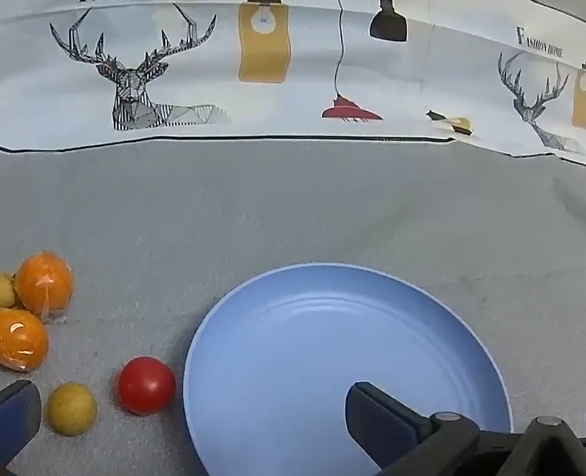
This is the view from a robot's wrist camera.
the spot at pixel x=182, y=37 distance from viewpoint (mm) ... 512
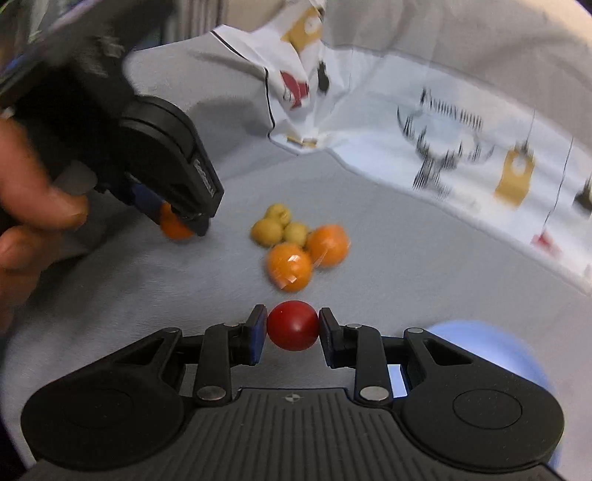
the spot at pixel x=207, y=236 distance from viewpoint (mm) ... 269
